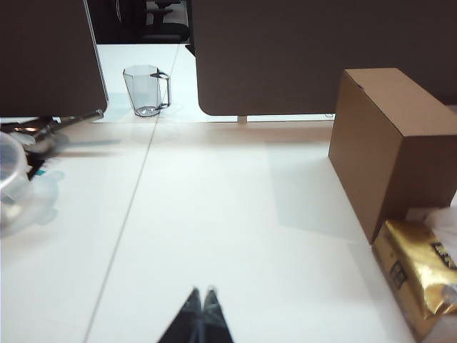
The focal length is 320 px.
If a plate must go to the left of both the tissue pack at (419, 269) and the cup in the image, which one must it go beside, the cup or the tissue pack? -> the cup
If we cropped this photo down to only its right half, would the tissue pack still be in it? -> yes
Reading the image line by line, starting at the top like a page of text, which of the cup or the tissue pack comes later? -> the tissue pack
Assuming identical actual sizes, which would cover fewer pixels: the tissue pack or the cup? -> the cup
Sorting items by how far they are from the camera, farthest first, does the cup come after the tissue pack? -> no
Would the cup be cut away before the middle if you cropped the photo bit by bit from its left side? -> yes
